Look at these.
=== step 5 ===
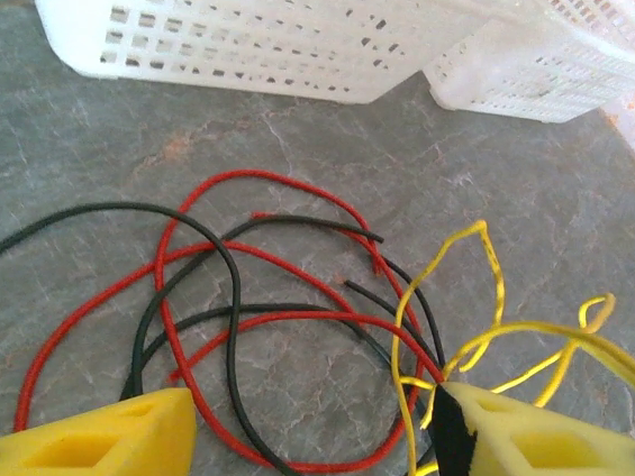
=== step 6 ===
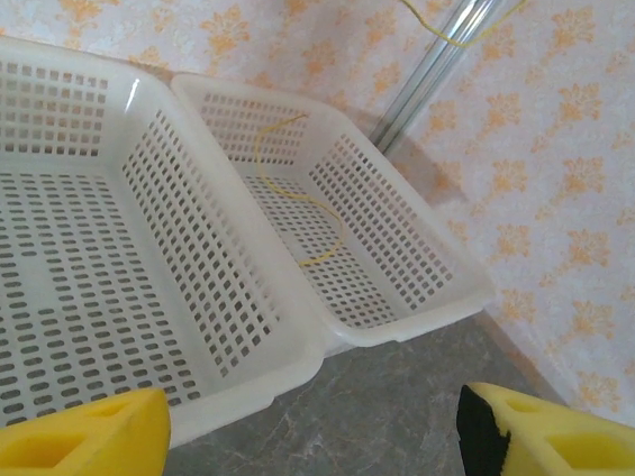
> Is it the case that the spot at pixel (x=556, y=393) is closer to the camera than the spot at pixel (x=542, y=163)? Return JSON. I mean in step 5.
{"answer": true}
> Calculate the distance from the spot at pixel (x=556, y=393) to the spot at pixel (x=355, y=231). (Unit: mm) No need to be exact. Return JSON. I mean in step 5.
{"answer_mm": 150}
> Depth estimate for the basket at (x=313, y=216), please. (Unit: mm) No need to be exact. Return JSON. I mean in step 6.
{"answer_mm": 585}
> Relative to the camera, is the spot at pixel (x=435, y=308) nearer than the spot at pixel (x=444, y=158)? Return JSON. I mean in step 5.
{"answer": true}
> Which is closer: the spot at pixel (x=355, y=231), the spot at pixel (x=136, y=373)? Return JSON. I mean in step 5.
{"answer": "spot at pixel (x=136, y=373)"}
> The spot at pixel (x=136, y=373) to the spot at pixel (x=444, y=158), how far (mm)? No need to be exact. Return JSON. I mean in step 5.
{"answer_mm": 258}
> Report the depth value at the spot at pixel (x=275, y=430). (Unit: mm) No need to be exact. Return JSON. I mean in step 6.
{"answer_mm": 347}
